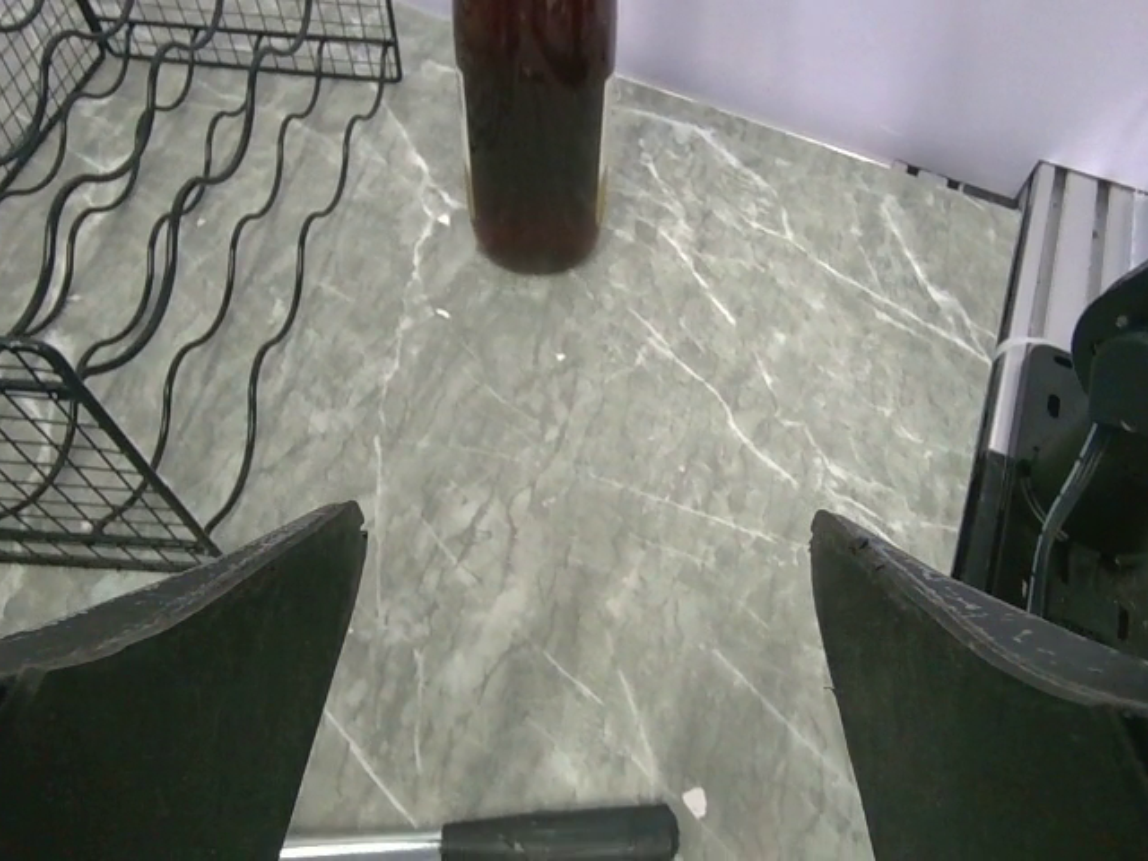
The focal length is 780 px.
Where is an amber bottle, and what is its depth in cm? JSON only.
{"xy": [531, 43], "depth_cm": 33.1}
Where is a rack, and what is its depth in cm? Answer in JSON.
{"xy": [8, 476], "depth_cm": 33.2}
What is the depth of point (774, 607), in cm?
33.1
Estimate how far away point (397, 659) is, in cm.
30.4
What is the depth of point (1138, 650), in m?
0.33
